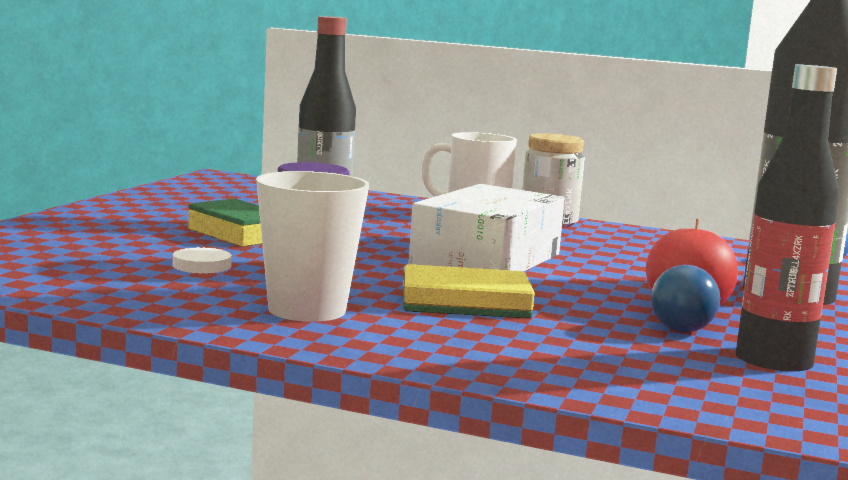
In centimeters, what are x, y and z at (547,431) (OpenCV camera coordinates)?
(8.3, 12.9, 75.9)

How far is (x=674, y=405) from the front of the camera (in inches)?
30.67

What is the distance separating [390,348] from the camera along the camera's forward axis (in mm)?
858

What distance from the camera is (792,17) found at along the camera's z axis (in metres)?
2.895

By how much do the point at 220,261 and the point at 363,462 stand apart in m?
0.838

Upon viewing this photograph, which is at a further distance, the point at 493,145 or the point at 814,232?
the point at 493,145

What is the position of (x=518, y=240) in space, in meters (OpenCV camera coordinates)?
(0.092, 0.000, 1.092)

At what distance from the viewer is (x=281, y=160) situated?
1.749m

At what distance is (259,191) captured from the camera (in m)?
0.901

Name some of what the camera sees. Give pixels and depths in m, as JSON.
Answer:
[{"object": "bottle", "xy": [792, 234], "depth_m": 0.846}, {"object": "cup", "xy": [310, 241], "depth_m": 0.887}]

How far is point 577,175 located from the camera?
133.0 centimetres

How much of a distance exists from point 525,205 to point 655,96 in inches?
19.54

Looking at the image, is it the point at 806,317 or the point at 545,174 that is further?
the point at 545,174

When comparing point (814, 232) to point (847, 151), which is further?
point (847, 151)

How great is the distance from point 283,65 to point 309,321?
88.0cm

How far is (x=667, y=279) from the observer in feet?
3.070

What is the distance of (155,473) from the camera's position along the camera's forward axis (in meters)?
2.234

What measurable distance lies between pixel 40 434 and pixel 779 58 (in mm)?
1845
